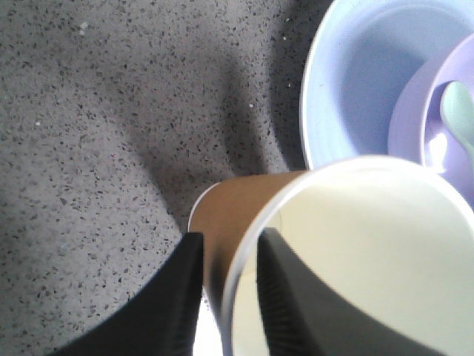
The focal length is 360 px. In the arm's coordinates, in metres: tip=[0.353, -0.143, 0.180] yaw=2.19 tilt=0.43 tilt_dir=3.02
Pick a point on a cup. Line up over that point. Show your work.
Cup: pixel (378, 225)
Going straight down, the gripper lands at: (213, 233)
Offset right in the image ~ 0.056 m
Offset up in the image ~ 0.005 m
Image right, in the arm's axes = (cos(yaw), sin(yaw)) = (cos(2.19), sin(2.19)) = (-0.580, 0.814)
Image up, in the arm's axes = (-sin(yaw), cos(yaw)) = (-0.814, -0.580)
Move = offset right * image right + offset up * image up = 0.056 * (-0.580, 0.814) + 0.005 * (-0.814, -0.580) = (-0.037, 0.043) m
New position = tip + move = (0.353, -0.143) + (-0.037, 0.043) = (0.316, -0.100) m
Length of the move = sqrt((-0.037)**2 + 0.043**2) = 0.057 m
Lined up before the move (within 0.02 m)? 0.057 >= 0.02, so no
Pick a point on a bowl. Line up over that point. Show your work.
Bowl: pixel (420, 139)
Going straight down, the gripper lands at: (213, 233)
Offset right in the image ~ 0.116 m
Offset up in the image ~ 0.038 m
Image right, in the arm's axes = (cos(yaw), sin(yaw)) = (cos(2.19), sin(2.19)) = (-0.580, 0.814)
Image up, in the arm's axes = (-sin(yaw), cos(yaw)) = (-0.814, -0.580)
Move = offset right * image right + offset up * image up = 0.116 * (-0.580, 0.814) + 0.038 * (-0.814, -0.580) = (-0.098, 0.072) m
New position = tip + move = (0.353, -0.143) + (-0.098, 0.072) = (0.255, -0.071) m
Length of the move = sqrt((-0.098)**2 + 0.072**2) = 0.122 m
Lined up before the move (within 0.02 m)? 0.122 >= 0.02, so no
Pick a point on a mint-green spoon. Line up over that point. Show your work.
Mint-green spoon: pixel (456, 109)
Going straight down, the gripper lands at: (213, 233)
Offset right in the image ~ 0.176 m
Offset up in the image ~ 0.057 m
Image right, in the arm's axes = (cos(yaw), sin(yaw)) = (cos(2.19), sin(2.19)) = (-0.580, 0.814)
Image up, in the arm's axes = (-sin(yaw), cos(yaw)) = (-0.814, -0.580)
Move = offset right * image right + offset up * image up = 0.176 * (-0.580, 0.814) + 0.057 * (-0.814, -0.580) = (-0.148, 0.110) m
New position = tip + move = (0.353, -0.143) + (-0.148, 0.110) = (0.205, -0.033) m
Length of the move = sqrt((-0.148)**2 + 0.110**2) = 0.184 m
Lined up before the move (within 0.02 m)? 0.184 >= 0.02, so no
